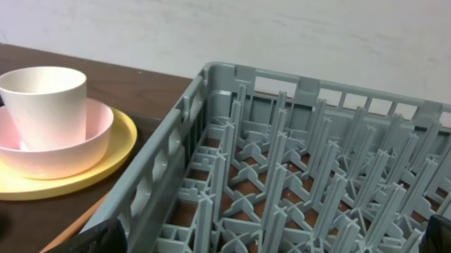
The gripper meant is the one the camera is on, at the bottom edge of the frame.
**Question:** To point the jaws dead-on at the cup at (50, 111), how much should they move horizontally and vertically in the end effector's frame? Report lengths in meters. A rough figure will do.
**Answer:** left 0.22m and down 0.03m

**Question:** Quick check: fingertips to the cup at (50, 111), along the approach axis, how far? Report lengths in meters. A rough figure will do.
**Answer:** about 0.20m

